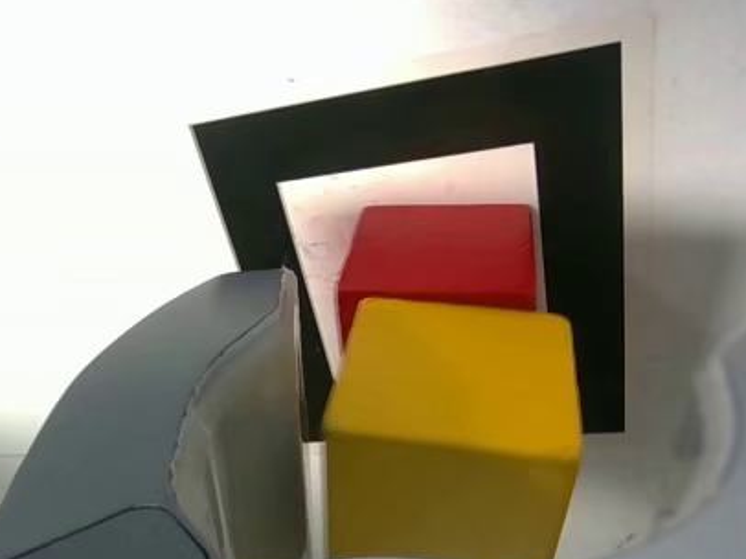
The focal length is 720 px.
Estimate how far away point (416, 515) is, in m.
0.122
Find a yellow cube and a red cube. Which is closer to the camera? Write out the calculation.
Yellow cube: pixel (454, 436), depth ~ 11.4 cm
Red cube: pixel (436, 250), depth ~ 15.6 cm
Depths: 11.4 < 15.6
Closer: yellow cube
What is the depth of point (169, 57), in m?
0.168
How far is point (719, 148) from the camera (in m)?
0.150
